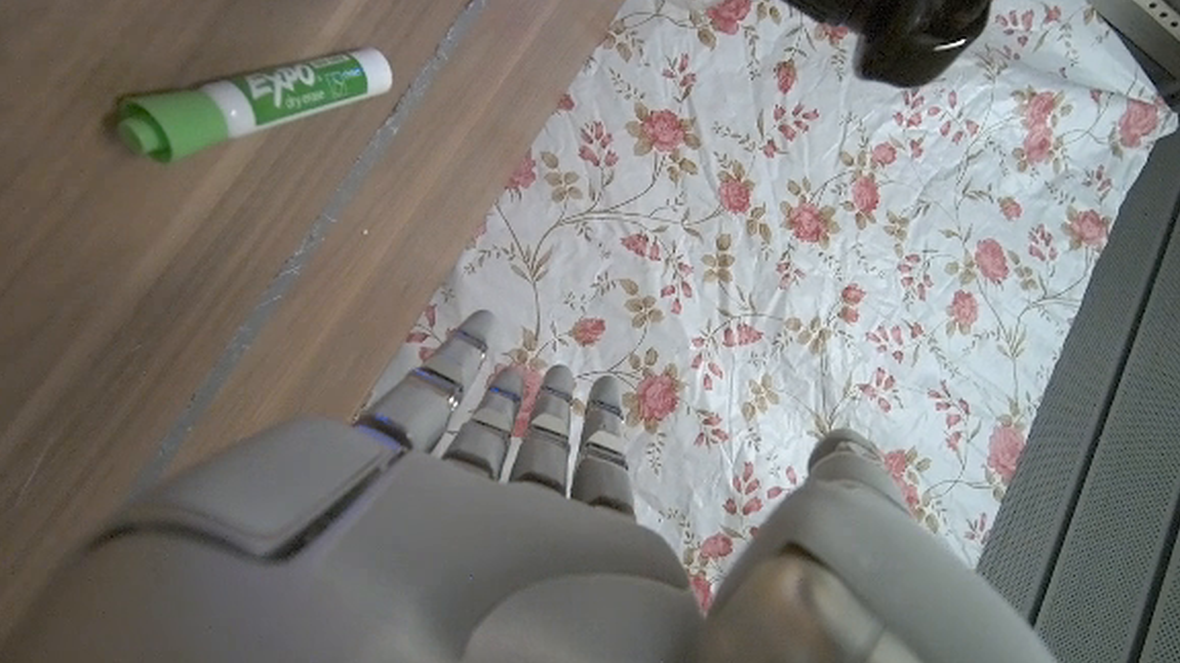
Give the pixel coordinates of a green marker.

(243, 103)

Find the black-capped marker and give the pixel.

Not in the image

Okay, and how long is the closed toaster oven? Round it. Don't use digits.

Not in view

